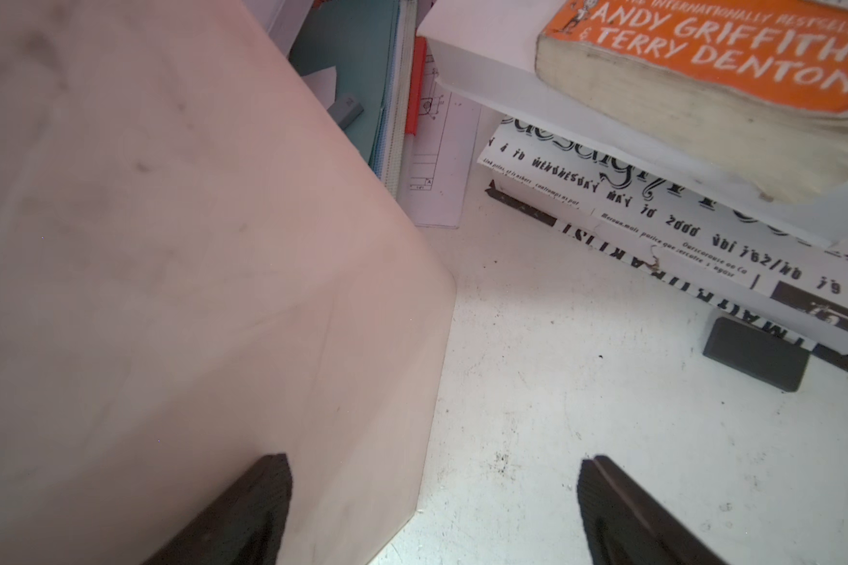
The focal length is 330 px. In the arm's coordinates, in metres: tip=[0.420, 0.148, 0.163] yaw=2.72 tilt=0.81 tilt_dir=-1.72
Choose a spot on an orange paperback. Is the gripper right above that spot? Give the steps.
Orange paperback: at (812, 57)
Where the gripper would land: (498, 432)
Error right in the image ≈ 0.128 m
Error up in the image ≈ 0.125 m
Image right, in the arm's axes = (cos(yaw), sin(yaw)) = (cos(2.72), sin(2.72)) = (-0.912, 0.409)
Image up, in the arm's axes = (-sin(yaw), cos(yaw)) = (-0.409, -0.912)
Move = error right * image right + error up * image up = 0.128 * (-0.912, 0.409) + 0.125 * (-0.409, -0.912) = (-0.168, -0.062) m
New position = tip + move = (0.420, 0.148) + (-0.168, -0.062) = (0.252, 0.086) m
Distance to move = sqrt((-0.168)^2 + (-0.062)^2) = 0.179 m
Lined up (within 0.02 m)? 0.179 >= 0.02, so no
